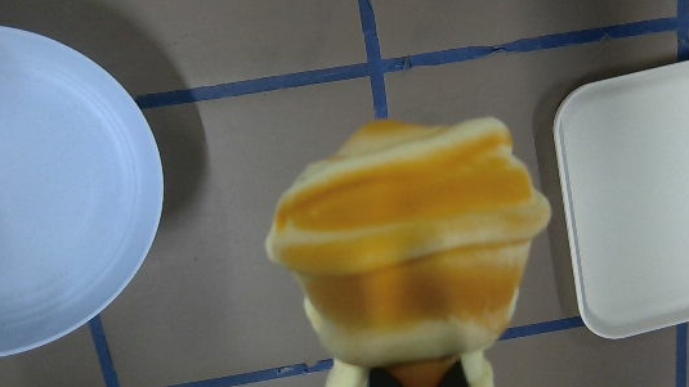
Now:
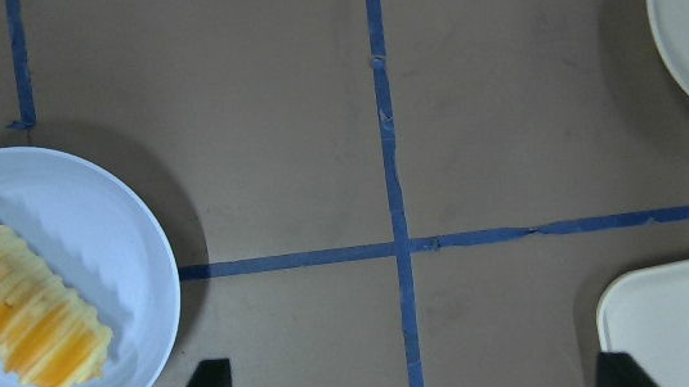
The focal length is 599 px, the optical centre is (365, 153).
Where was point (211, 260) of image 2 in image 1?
[192, 85]
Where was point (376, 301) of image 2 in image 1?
[352, 119]
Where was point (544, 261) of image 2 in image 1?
[507, 77]
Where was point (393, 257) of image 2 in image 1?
[367, 77]
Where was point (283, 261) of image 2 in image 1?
[263, 84]
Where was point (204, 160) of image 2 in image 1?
out of view
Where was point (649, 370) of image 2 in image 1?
[598, 174]
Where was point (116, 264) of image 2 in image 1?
[99, 91]
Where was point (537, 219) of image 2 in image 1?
[502, 37]
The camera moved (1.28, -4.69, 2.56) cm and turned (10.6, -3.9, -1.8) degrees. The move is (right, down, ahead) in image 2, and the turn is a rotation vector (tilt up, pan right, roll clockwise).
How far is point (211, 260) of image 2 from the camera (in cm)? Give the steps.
Match in image 1: (192, 85)
Lens distortion: small
Without the rotation = (192, 85) rotated by (-10.6, 3.9, 1.8) degrees = (237, 192)
Shift in y = 192 - 260 = -68 px
Pixels from centre = 192 - 153 = 39 px
Depth = (focal length · move down - pixels from centre · move ahead) / shift = (599 · (-4.69) - 39 · 2.56) / (-68) = (-2809.31 - 99.84) / (-68) = -2909.15 / (-68) = 42.8 cm
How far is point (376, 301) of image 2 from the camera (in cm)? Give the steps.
Match in image 1: (352, 119)
Lens distortion: small
Without the rotation = (352, 119) rotated by (-10.6, 3.9, 1.8) degrees = (392, 231)
Shift in y = 231 - 301 = -70 px
Pixels from centre = 231 - 153 = 78 px
Depth = (focal length · move down - pixels from centre · move ahead) / shift = (599 · (-4.69) - 78 · 2.56) / (-70) = (-2809.31 - 199.68) / (-70) = -3008.99 / (-70) = 43.0 cm
